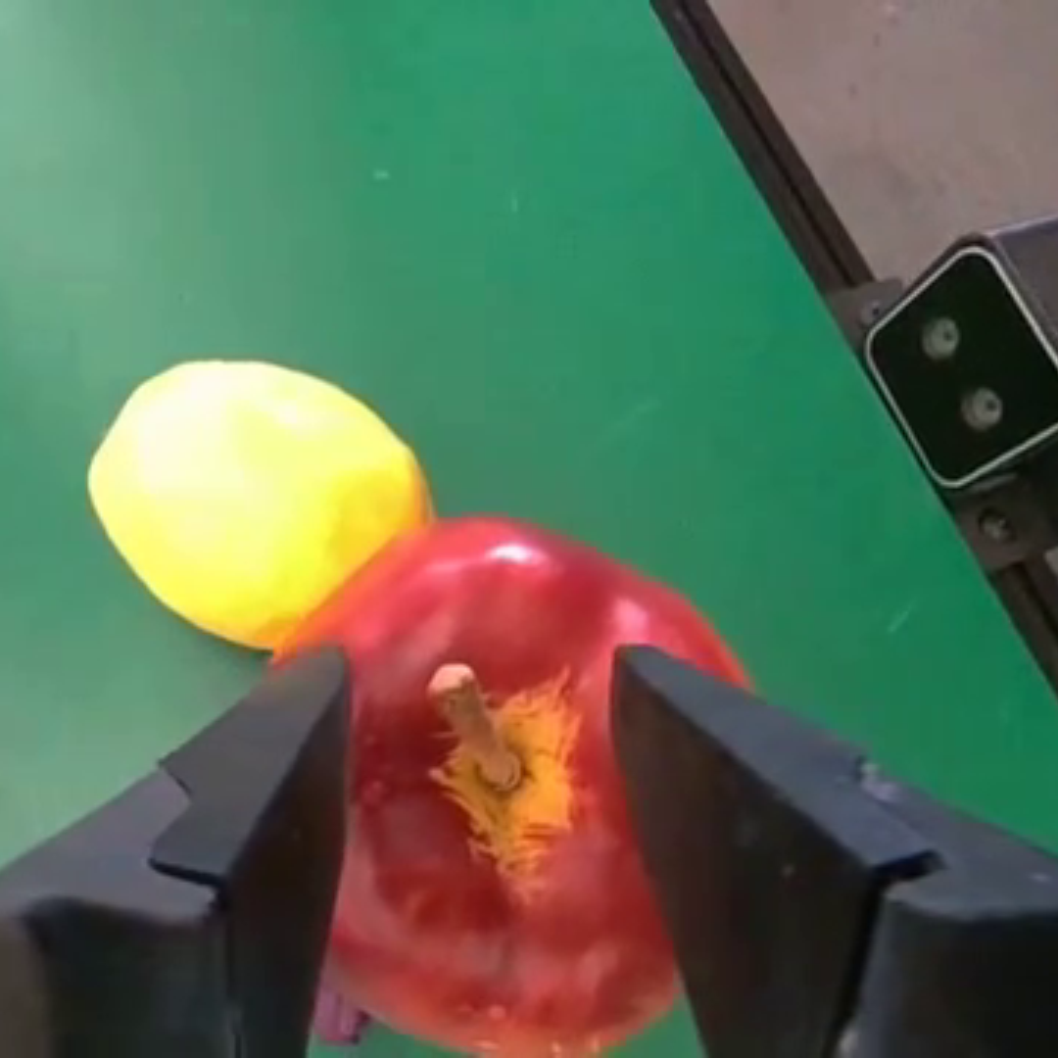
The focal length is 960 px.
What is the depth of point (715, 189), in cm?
25.1
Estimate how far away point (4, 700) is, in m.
0.200
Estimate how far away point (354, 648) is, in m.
0.126
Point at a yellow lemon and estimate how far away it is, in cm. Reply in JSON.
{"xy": [257, 480], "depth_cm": 16.7}
